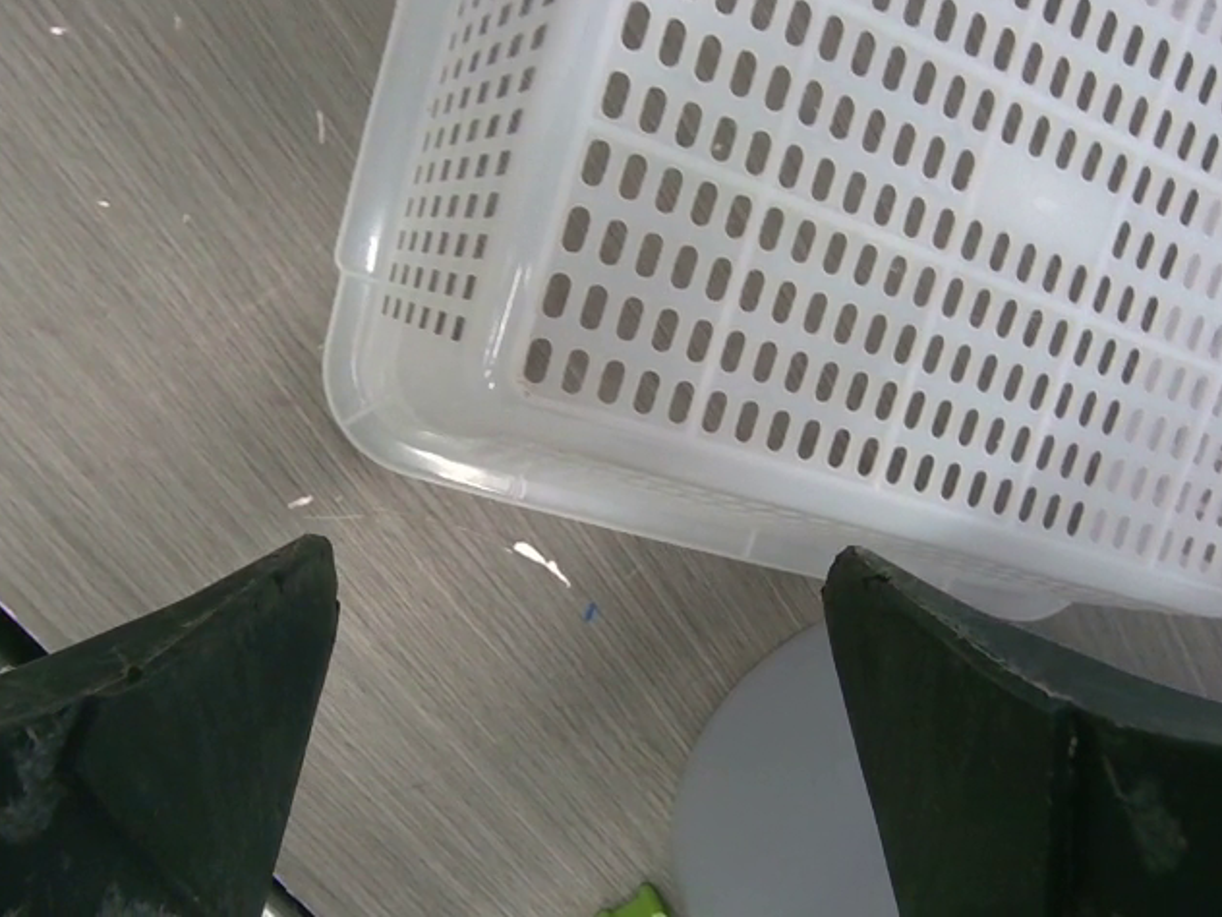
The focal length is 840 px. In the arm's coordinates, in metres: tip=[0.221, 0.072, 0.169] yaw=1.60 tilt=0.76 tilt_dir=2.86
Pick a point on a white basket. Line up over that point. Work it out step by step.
White basket: pixel (898, 269)
Going straight down, the gripper lands at: (463, 446)
Error right in the picture ~ 0.102 m
Error up in the picture ~ 0.056 m
Picture right, in the arm's axes = (cos(yaw), sin(yaw)) = (cos(1.60), sin(1.60)) = (-0.029, 1.000)
Picture up, in the arm's axes = (-sin(yaw), cos(yaw)) = (-1.000, -0.029)
Move = error right * picture right + error up * picture up = 0.102 * (-0.029, 1.000) + 0.056 * (-1.000, -0.029) = (-0.059, 0.100) m
Goal = tip + move = (0.221, 0.072) + (-0.059, 0.100) = (0.162, 0.172) m
Length of the move = sqrt((-0.059)**2 + 0.100**2) = 0.116 m
Lined up before moving (within 0.02 m)? 0.116 >= 0.02, so no
